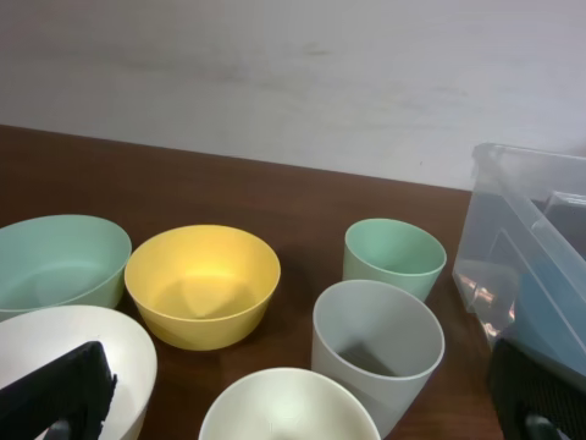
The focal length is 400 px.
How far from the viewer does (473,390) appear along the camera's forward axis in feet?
0.959

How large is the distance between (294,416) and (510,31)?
53.2 centimetres

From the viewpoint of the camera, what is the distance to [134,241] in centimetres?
41.6

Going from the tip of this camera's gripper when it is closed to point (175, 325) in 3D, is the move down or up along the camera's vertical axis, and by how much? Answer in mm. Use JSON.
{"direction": "down", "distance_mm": 39}

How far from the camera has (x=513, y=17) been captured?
1.609 ft

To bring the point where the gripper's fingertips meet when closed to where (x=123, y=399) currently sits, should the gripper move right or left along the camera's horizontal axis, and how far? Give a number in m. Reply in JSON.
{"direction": "left", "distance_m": 0.108}

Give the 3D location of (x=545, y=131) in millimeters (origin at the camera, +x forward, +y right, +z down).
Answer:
(554, 362, -127)

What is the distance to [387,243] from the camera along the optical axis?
34.1 centimetres

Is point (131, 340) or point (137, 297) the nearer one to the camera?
point (131, 340)

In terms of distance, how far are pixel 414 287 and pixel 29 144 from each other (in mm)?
597

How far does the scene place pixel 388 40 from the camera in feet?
1.712

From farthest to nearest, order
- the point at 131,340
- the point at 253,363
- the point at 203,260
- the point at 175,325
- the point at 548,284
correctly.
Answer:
the point at 203,260
the point at 253,363
the point at 175,325
the point at 131,340
the point at 548,284

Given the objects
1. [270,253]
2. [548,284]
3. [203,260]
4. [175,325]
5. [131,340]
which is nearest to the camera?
[548,284]

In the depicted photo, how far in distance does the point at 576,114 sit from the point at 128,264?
1.965 ft

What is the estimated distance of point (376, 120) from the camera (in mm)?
575

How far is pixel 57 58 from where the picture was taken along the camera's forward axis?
58.6cm

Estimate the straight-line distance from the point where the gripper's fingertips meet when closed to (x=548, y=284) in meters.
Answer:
0.200

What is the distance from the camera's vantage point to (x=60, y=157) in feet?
1.874

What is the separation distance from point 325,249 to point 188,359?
19.3cm

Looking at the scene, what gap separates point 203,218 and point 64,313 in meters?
0.223

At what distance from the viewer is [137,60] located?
1.884ft

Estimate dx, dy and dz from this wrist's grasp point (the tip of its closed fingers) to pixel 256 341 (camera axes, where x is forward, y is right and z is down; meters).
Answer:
(0.220, -0.030, 0.062)

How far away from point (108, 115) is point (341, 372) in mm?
572

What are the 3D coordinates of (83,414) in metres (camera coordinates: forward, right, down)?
(0.085, -0.045, 0.042)

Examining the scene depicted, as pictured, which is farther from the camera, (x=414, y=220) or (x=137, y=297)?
(x=414, y=220)

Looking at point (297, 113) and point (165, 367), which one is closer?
point (165, 367)

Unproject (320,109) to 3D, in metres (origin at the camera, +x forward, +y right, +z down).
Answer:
(0.578, 0.040, -0.161)
